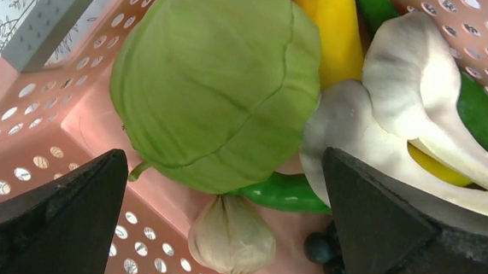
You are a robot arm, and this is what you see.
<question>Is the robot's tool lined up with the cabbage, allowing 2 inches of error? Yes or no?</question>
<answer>yes</answer>
